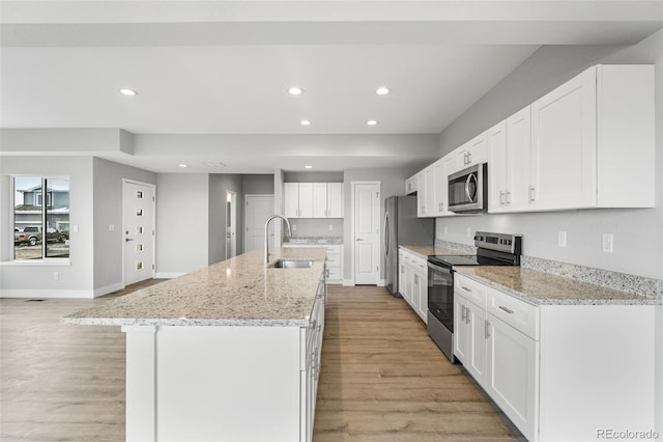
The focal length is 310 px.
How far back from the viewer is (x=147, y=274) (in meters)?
6.48

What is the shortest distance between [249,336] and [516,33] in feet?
7.07

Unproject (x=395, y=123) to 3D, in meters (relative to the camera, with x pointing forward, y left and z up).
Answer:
(4.28, -0.89, 1.35)

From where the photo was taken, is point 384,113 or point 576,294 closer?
point 576,294

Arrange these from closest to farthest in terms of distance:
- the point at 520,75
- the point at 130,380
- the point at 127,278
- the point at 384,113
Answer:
the point at 130,380 → the point at 520,75 → the point at 384,113 → the point at 127,278

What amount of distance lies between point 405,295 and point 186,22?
4144 mm

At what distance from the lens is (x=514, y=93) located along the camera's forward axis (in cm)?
279

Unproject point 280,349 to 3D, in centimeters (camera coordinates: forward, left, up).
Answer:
(130, 22, -54)

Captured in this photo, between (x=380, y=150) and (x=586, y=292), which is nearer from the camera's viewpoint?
(x=586, y=292)

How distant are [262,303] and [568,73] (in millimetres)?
2576

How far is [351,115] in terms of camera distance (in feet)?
12.9

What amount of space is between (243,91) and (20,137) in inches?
150

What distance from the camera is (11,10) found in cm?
166

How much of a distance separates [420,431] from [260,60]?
2.99m

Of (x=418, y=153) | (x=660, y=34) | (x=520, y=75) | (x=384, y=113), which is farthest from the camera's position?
(x=418, y=153)

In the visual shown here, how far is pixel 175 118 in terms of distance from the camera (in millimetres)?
4098

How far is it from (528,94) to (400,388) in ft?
8.62

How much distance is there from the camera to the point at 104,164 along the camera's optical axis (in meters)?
5.18

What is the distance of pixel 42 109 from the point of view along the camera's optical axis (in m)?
3.71

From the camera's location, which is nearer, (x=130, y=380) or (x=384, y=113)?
(x=130, y=380)

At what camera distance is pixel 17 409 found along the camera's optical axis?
6.99 feet

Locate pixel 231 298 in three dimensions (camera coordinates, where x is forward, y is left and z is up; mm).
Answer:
(1555, 507, -392)

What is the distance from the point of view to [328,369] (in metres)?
2.65
